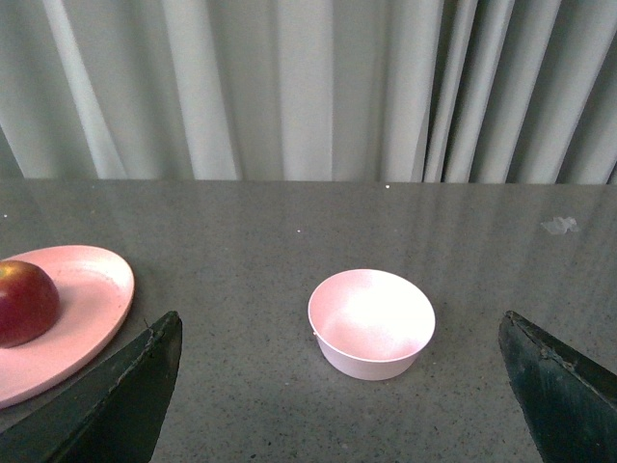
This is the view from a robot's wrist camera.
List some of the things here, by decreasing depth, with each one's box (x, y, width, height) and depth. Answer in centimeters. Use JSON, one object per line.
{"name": "gray curtain", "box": [0, 0, 617, 183], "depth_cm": 60.7}
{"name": "pink plate", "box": [0, 245, 134, 164], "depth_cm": 46.8}
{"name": "pink cup", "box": [308, 269, 128, 111], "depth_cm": 42.3}
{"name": "red apple", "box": [0, 260, 60, 88], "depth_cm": 37.8}

